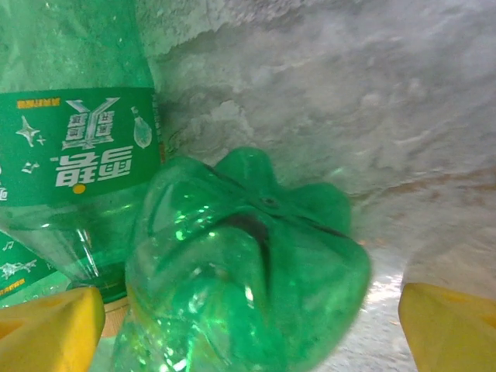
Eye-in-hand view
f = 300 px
Give the distance from the end effector fingertips to the green bottle at (248,248). Report lengths in m. Digits only.
Answer: 0.035
